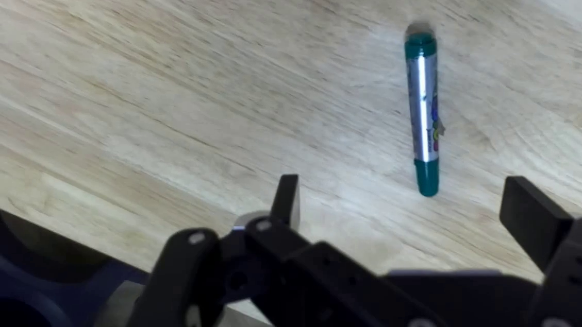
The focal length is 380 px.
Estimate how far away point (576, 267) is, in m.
0.089
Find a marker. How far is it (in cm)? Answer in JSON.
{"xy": [420, 40], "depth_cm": 23.0}
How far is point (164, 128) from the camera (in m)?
0.301
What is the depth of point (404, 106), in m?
0.266
